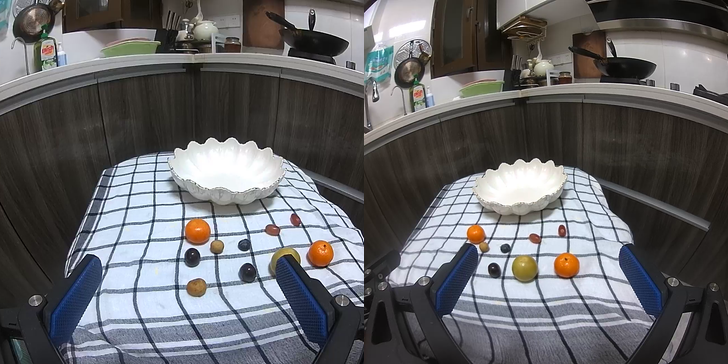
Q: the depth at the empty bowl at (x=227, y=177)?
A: Approximately 55.1 cm.
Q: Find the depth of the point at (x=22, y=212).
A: The camera is 49.6 cm from the point at (x=22, y=212).
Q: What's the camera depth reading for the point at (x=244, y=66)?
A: The point at (x=244, y=66) sits about 67.2 cm away.
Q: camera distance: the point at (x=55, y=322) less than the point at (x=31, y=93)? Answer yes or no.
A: Yes
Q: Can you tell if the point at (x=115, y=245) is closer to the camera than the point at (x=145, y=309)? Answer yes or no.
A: No
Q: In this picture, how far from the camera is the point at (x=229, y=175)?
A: Depth: 55.9 cm.
